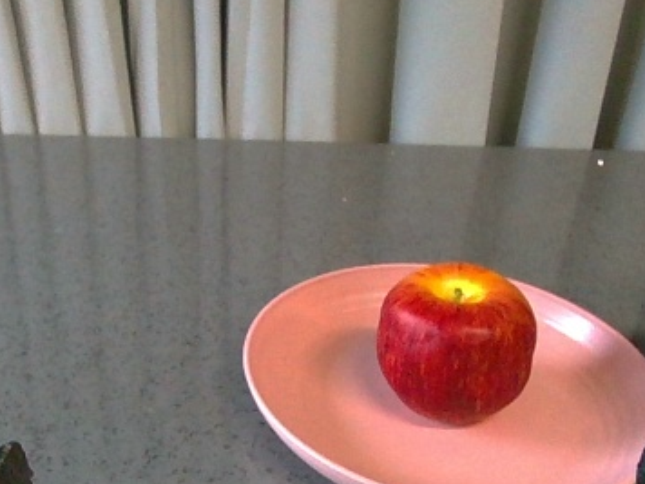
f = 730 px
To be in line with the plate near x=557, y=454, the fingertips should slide 124 millimeters right.
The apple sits 214 millimeters from the gripper's fingertips.
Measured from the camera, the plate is 318 millimeters away.
